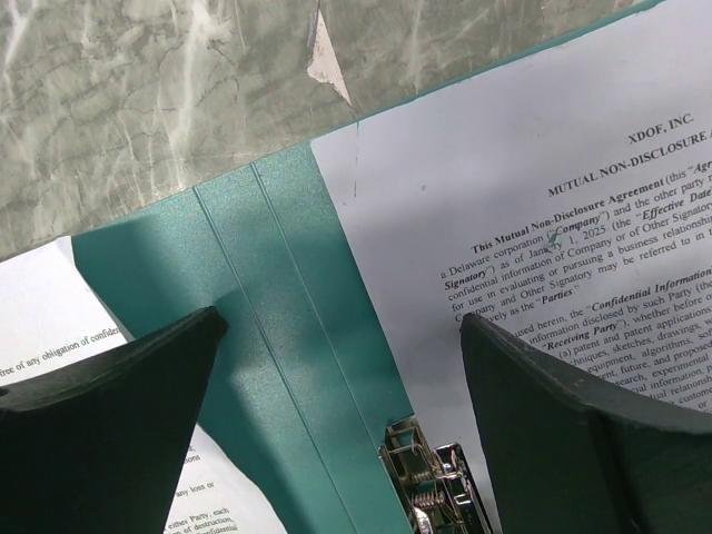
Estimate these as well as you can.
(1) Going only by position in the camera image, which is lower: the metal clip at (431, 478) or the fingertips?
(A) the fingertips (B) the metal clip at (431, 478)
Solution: B
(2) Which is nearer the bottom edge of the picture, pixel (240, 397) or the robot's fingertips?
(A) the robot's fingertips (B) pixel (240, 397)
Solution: B
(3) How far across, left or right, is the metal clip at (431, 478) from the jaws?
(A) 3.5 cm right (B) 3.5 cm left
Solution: A
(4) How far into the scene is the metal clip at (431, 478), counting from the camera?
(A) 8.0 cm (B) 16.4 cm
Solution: B
